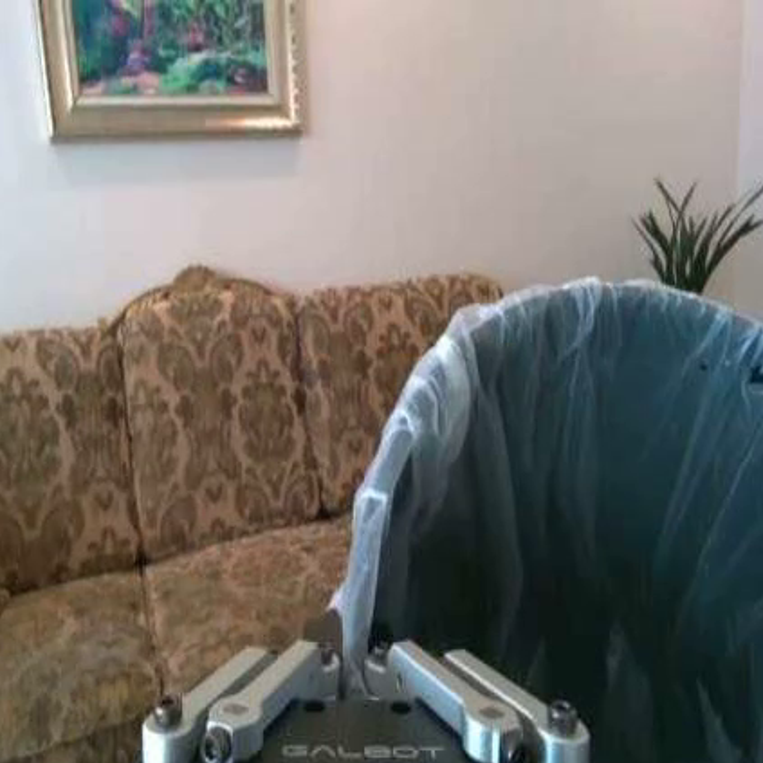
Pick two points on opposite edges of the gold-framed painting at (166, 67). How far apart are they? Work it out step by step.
Actual span ≈ 77.6 cm
Edges: (45, 69), (297, 65)
Span in the image = √((297 - 45)² + (69 - 65)²) = 252 px
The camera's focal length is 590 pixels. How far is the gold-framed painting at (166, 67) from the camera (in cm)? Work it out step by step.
Distance from the camera = focal length · actual span / span in the image = 590 · 77.6 / 252 = 181.7 cm
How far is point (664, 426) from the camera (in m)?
0.260
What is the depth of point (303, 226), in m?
2.025
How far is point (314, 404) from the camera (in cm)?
176.5
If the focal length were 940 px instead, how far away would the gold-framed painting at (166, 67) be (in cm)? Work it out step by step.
Distance from the camera = focal length · actual span / span in the image = 940 · 77.6 / 252 = 289.5 cm
